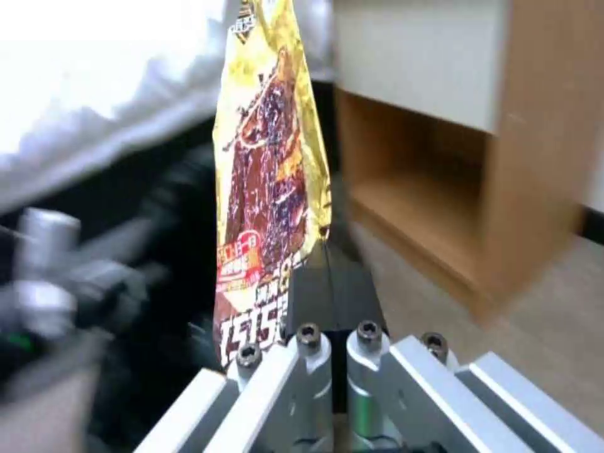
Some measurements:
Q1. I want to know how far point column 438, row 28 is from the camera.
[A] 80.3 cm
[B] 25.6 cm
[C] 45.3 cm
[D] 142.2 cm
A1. C

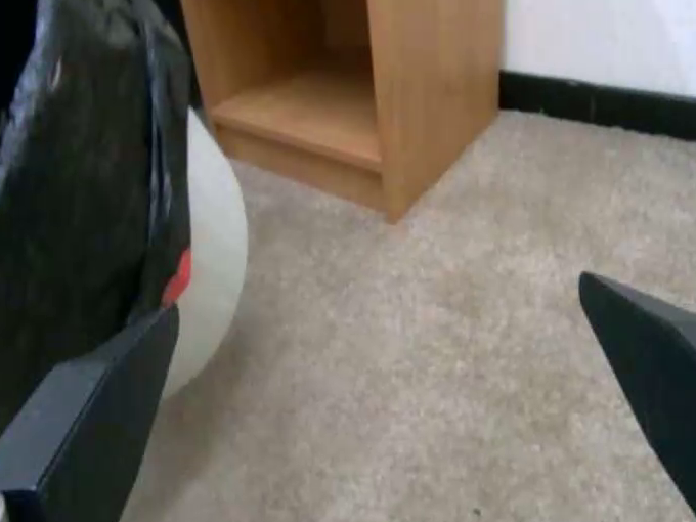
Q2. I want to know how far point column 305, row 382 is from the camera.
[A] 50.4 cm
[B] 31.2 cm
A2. A

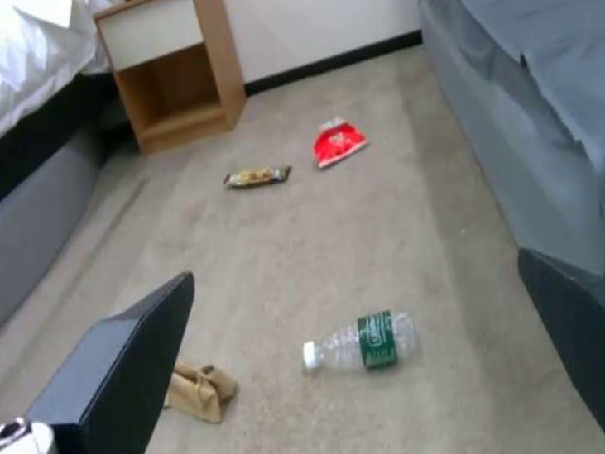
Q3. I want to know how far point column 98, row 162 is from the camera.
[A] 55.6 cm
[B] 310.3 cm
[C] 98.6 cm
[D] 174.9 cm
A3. D

